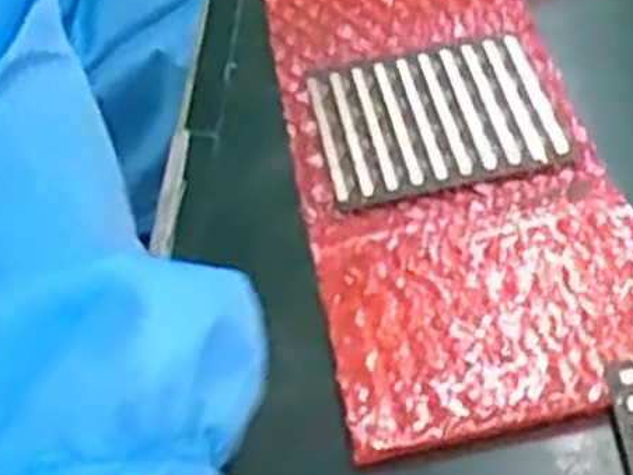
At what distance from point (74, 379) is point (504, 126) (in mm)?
221

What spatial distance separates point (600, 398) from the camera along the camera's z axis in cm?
35.8

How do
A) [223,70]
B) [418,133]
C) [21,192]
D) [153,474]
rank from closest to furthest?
[153,474] → [21,192] → [418,133] → [223,70]

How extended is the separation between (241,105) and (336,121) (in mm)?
44

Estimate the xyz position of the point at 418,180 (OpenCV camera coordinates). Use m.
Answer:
(0.041, -0.023, 0.442)

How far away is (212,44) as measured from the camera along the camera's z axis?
0.523 metres

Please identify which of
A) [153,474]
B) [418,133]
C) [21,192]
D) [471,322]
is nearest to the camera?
[153,474]

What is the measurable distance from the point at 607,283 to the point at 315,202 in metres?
0.121

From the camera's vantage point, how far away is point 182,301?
323mm

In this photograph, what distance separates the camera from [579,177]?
0.429 meters

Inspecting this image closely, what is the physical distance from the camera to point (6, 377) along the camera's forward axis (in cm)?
30.5

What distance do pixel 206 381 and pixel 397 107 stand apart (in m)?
0.189

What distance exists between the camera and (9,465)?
299 mm

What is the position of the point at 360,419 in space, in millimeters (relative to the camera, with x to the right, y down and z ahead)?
(15, 59, 365)

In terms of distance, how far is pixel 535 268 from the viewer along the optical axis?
0.394 m

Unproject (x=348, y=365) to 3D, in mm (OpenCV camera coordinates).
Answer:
(11, 43, 379)

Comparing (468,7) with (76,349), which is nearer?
(76,349)

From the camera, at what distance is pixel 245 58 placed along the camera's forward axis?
0.511 metres

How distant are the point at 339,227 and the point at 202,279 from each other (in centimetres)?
11.0

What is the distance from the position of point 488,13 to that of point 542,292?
17.4 centimetres

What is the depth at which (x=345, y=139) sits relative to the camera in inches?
18.26

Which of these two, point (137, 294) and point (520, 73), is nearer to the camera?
point (137, 294)
